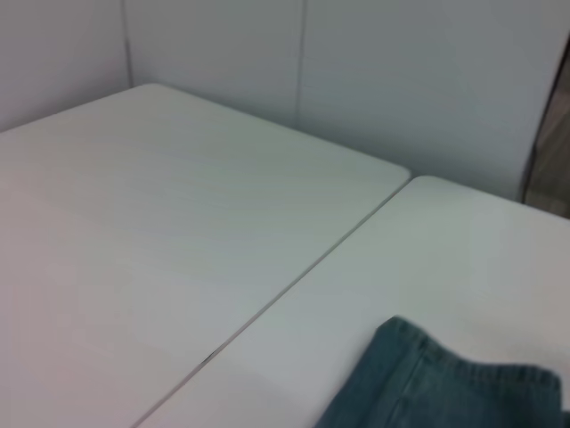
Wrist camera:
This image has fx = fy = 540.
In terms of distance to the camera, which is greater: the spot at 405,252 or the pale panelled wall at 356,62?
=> The pale panelled wall at 356,62
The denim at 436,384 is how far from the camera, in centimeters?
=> 49.7 centimeters
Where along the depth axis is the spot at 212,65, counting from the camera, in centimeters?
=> 100.1 centimeters
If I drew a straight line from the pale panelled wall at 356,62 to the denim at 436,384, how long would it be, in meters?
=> 0.520 meters
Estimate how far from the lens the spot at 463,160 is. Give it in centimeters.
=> 82.1 centimeters
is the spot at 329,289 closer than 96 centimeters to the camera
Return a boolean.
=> True
